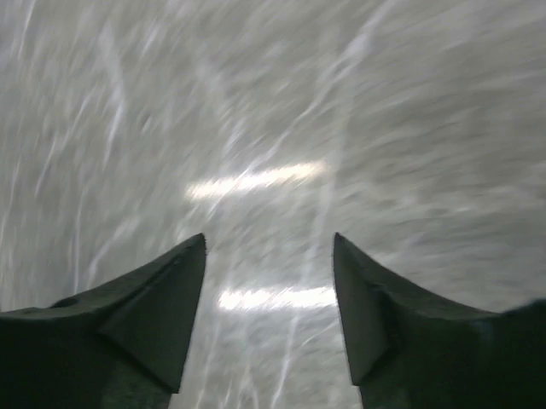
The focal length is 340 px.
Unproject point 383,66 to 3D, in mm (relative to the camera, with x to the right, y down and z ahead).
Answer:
(88, -115, 281)

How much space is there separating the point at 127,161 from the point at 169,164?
57 mm

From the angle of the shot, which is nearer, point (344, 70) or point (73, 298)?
point (73, 298)

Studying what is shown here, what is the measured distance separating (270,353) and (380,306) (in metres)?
0.283

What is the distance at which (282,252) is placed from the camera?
1.049ft

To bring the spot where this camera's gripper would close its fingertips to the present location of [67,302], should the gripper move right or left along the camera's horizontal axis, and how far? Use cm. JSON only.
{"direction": "left", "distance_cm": 4.6}

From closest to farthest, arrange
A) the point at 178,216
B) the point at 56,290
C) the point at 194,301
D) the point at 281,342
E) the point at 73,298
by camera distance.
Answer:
the point at 73,298
the point at 194,301
the point at 281,342
the point at 178,216
the point at 56,290

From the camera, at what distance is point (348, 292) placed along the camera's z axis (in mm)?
112

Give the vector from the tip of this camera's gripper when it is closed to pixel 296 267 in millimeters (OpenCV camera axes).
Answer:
(21, 43, 166)

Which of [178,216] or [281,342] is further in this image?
[178,216]

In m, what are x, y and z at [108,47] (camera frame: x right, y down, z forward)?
(-0.195, -0.178, 0.377)

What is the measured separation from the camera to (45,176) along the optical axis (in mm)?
421

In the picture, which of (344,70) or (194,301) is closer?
(194,301)

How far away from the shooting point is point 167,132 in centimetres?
35.6

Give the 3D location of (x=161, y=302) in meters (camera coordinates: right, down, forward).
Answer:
(-0.034, 0.029, 0.095)

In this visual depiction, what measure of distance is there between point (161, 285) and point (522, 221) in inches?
10.67

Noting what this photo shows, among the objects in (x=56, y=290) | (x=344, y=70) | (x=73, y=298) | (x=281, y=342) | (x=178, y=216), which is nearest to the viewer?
(x=73, y=298)

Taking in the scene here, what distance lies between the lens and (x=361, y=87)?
28.8 centimetres

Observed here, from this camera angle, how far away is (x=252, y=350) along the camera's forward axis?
1.100ft

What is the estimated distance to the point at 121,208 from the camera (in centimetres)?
38.2

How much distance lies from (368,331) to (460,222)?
0.219 m

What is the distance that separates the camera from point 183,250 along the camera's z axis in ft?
0.408

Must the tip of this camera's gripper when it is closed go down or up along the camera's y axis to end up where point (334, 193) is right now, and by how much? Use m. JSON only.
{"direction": "up", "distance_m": 0.027}

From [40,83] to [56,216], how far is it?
169 mm

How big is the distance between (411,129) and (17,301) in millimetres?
535

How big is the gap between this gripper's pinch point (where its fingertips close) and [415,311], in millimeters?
88

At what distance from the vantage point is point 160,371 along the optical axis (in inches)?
3.69
